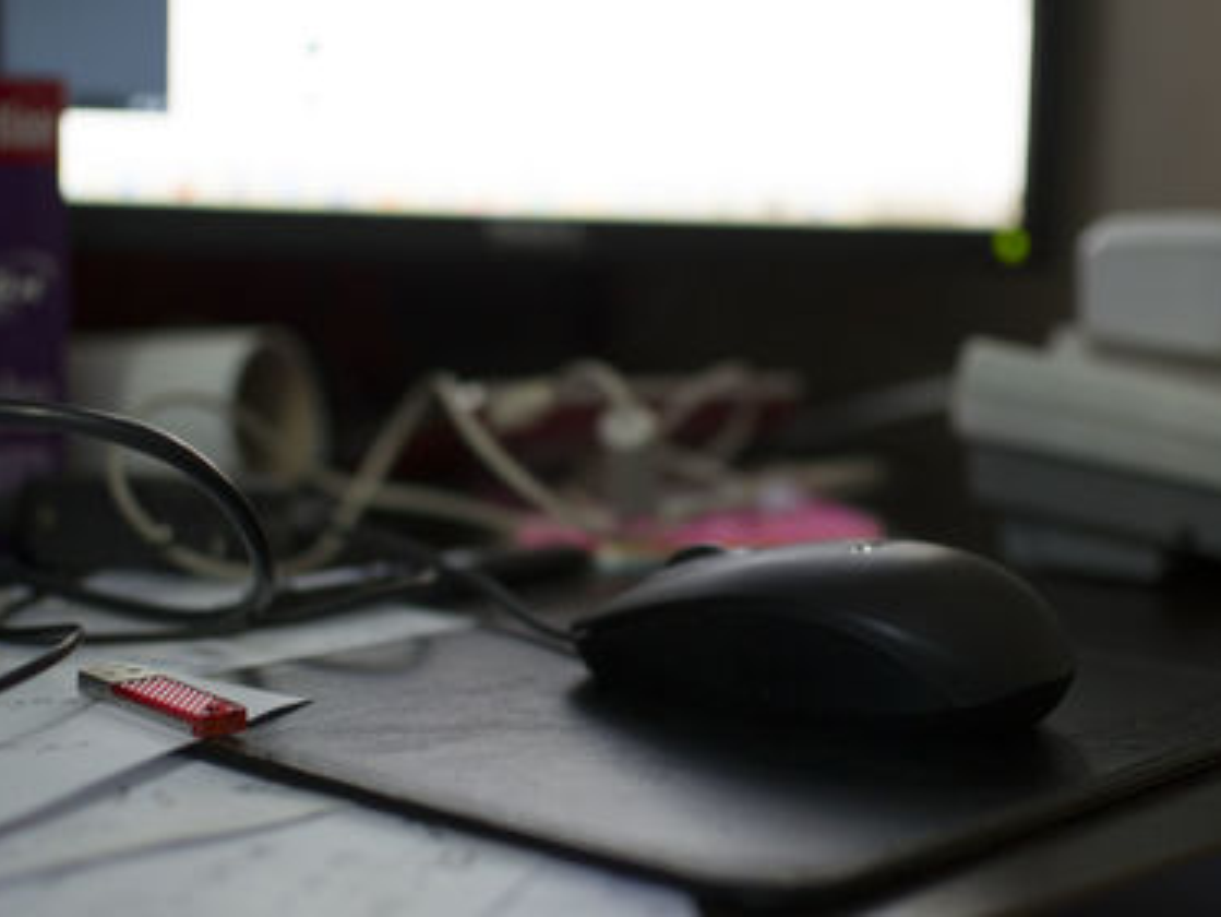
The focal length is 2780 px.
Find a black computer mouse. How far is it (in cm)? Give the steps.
Position in the image: (836, 640)
Edges: (574, 633), (1072, 653)
Apparent size = sqrt((1072 - 574)^2 + (653 - 633)^2) = 498 px
Actual size: about 10.5 cm
Depth = focal length * actual size / apparent size = 2780 * 10.5 / 498 = 58.6 cm
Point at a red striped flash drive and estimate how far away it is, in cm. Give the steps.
Position in the image: (162, 699)
Edges: (83, 673), (243, 725)
Apparent size = sqrt((243 - 83)^2 + (725 - 673)^2) = 168 px
Actual size: about 3.6 cm
Depth = focal length * actual size / apparent size = 2780 * 3.6 / 168 = 59.6 cm
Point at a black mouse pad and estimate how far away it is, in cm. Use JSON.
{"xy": [738, 777], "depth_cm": 55.4}
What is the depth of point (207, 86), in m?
0.825
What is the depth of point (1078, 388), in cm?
82.2
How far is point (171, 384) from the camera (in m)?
0.823
